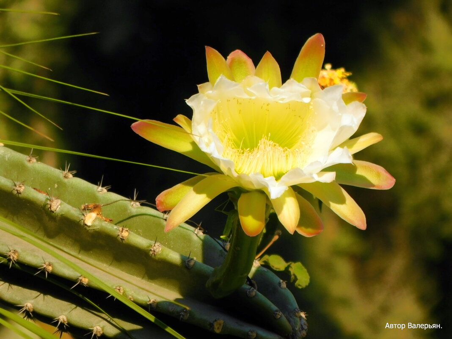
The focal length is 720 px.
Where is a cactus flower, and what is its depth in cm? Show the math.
Pixel: (269, 142)
Endpoints: (133, 130), (394, 180)
Size in the image = sqrt((394 - 133)^2 + (180 - 130)^2) = 266 px
Actual size ≈ 14.0 cm
Depth = focal length * actual size / size in the image = 720 * 14.0 / 266 = 37.9 cm
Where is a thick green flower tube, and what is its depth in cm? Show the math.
Pixel: (234, 261)
Endpoints: (220, 297), (237, 212)
Size in the image = sqrt((237 - 220)^2 + (297 - 212)^2) = 87 px
Actual size ≈ 4.8 cm
Depth = focal length * actual size / size in the image = 720 * 4.8 / 87 = 39.7 cm
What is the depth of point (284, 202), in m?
0.362
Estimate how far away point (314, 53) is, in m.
0.390
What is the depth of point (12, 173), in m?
0.471
